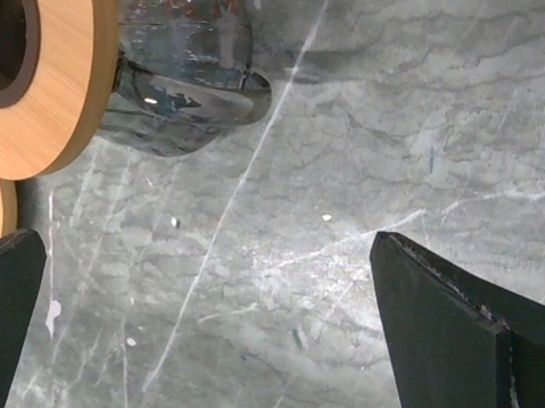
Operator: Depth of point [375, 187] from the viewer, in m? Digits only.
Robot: 0.259
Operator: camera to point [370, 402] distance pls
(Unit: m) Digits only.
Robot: 0.282
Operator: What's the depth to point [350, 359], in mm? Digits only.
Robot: 283
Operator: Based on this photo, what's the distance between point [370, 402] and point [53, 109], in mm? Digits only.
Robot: 196
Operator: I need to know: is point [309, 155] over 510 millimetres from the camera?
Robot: Nope
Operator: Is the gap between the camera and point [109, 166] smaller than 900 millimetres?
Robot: Yep
